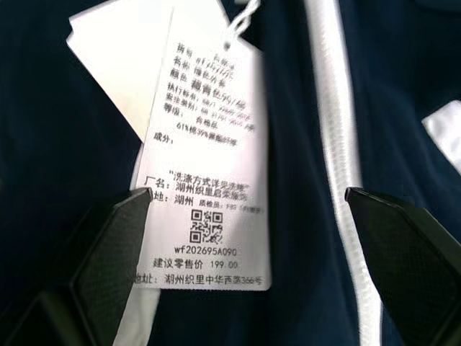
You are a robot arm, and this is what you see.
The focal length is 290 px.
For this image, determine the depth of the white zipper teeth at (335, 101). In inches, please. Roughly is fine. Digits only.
5
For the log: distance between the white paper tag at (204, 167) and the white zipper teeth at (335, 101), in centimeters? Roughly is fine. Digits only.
7
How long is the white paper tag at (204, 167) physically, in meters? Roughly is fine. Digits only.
0.11
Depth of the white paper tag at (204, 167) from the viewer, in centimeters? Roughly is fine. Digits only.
11
